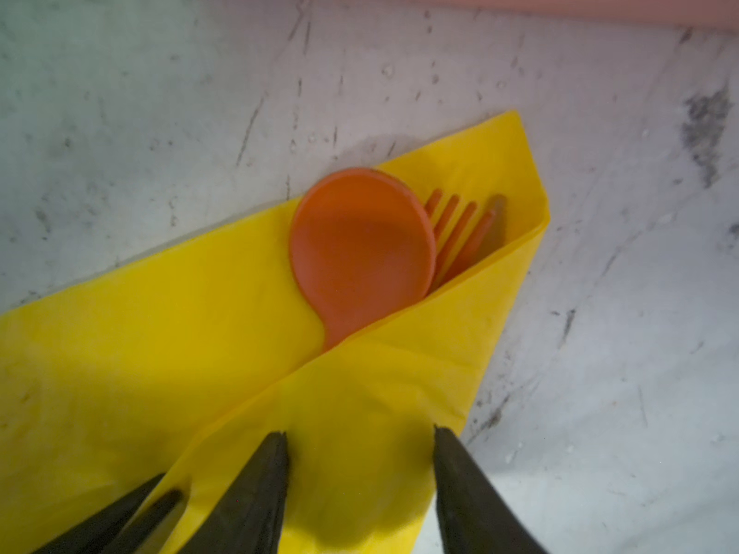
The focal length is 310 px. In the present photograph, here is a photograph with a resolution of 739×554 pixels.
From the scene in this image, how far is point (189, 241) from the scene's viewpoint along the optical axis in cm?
9.2

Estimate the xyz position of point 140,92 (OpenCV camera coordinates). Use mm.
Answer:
(-68, -51, 87)

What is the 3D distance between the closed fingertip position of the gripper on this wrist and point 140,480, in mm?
70

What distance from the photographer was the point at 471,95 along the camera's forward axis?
0.094 metres

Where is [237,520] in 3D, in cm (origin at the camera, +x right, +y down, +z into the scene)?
(-2.7, 4.6, 6.3)

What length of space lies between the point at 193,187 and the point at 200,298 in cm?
3.2

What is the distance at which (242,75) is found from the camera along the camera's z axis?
0.088 metres

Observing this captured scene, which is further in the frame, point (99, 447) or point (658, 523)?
point (658, 523)

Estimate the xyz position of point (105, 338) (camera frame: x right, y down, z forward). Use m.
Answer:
(-0.082, 0.018, 0.092)

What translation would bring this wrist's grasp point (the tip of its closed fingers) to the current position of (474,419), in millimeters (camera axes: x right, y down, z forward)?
(40, -3, 12)

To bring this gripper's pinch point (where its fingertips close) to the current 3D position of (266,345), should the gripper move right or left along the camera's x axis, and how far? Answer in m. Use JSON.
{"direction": "left", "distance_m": 0.027}

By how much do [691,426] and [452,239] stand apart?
0.108 meters

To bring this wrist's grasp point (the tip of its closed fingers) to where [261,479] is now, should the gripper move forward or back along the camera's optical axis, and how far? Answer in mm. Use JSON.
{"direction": "back", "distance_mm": 22}

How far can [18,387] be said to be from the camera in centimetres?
9.2

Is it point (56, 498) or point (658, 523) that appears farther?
point (658, 523)

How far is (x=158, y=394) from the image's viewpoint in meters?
0.095

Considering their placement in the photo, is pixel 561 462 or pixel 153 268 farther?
pixel 561 462

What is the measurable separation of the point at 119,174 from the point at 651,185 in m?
0.165

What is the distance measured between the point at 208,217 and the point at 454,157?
76 millimetres

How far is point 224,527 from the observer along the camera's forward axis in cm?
6.1

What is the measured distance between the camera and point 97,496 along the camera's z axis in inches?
3.85

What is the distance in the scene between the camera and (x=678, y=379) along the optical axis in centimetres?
11.1

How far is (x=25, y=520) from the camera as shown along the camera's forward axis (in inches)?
3.79

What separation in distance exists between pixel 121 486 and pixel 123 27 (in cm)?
13.2

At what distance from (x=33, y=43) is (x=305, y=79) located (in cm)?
7.8
